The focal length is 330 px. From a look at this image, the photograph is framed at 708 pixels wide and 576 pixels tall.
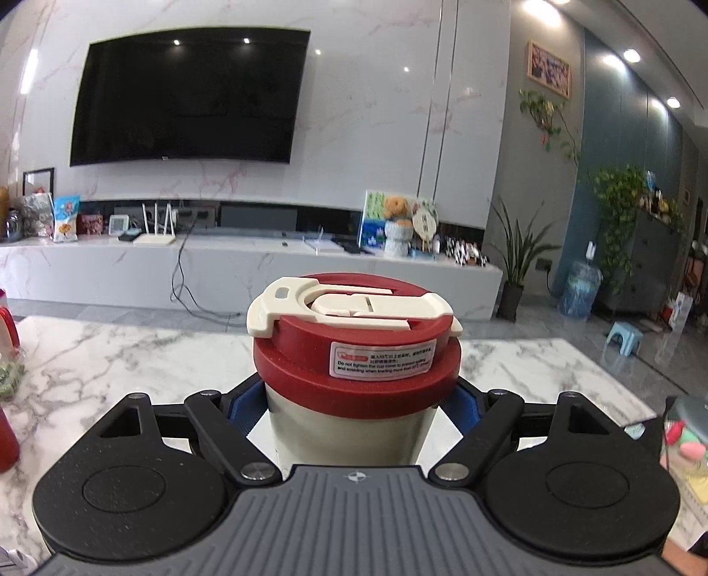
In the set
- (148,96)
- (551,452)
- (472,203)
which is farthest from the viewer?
(472,203)

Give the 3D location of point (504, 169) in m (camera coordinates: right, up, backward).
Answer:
(0.940, 0.795, -1.825)

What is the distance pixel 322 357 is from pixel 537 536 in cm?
7.3

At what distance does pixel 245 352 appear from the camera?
1.557ft

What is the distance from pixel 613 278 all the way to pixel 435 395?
2.917 m

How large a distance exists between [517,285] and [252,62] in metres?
1.916

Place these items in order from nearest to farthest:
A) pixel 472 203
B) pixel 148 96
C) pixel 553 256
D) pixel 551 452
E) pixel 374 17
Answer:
pixel 551 452, pixel 148 96, pixel 374 17, pixel 472 203, pixel 553 256

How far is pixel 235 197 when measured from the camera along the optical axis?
155.4 cm

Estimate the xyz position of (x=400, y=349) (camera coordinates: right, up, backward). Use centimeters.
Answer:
(1.3, -1.5, -9.5)

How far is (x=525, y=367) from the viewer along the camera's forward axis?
535 millimetres

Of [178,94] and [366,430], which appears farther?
[178,94]

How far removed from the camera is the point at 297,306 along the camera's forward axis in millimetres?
106

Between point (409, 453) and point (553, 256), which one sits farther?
point (553, 256)

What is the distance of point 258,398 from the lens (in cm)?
11.5

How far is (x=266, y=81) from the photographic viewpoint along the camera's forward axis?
4.194 ft

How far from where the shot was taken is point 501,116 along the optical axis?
1.674 meters

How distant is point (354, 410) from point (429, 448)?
0.970 feet

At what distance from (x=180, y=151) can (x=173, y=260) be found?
52.8 cm

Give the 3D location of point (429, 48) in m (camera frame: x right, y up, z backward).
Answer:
(0.417, 1.391, -1.445)

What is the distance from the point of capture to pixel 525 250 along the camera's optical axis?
5.893 ft

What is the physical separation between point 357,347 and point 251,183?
165.2 centimetres

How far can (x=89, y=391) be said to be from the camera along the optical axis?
0.306 meters

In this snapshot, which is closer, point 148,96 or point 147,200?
point 148,96
